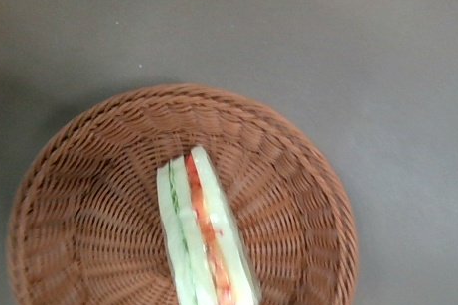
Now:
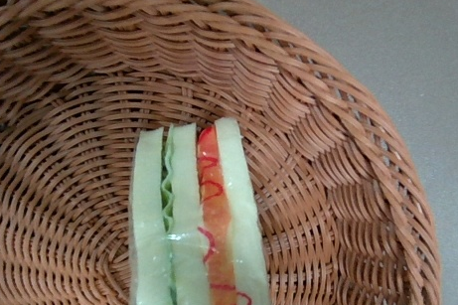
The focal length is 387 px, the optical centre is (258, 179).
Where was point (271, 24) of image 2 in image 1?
[205, 91]
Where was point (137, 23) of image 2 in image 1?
[141, 113]
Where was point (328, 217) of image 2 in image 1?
[279, 180]
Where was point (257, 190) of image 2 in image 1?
[234, 178]
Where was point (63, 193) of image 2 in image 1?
[128, 219]
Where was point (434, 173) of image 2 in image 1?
[333, 134]
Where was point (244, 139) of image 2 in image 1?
[217, 153]
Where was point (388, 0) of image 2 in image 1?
[268, 51]
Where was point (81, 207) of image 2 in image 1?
[140, 224]
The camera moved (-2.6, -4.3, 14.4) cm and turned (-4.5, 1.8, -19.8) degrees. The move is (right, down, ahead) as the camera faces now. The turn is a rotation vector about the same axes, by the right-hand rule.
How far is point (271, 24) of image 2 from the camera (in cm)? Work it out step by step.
Match in image 1: (205, 91)
Lens distortion: small
Without the rotation = (205, 91) rotated by (4.5, -1.8, 19.8) degrees = (231, 43)
Disparity in x = 231 - 271 = -40 px
Pixels from centre = 231 - 258 = -27 px
Depth = (focal length * move right - pixels from centre * move ahead) / disparity = (387 * (-2.6) - (-27) * 14.4) / (-40) = (-1006.2 - (-388.8)) / (-40) = -617.4 / (-40) = 15.4 cm
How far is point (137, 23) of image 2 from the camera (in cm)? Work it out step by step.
Match in image 1: (141, 113)
Lens distortion: small
Without the rotation = (141, 113) rotated by (4.5, -1.8, 19.8) degrees = (161, 42)
Disparity in x = 161 - 137 = 24 px
Pixels from centre = 161 - 258 = -97 px
Depth = (focal length * move right - pixels from centre * move ahead) / disparity = (387 * (-2.6) - (-97) * 14.4) / 24 = (-1006.2 - (-1396.8)) / 24 = 390.6 / 24 = 16.3 cm
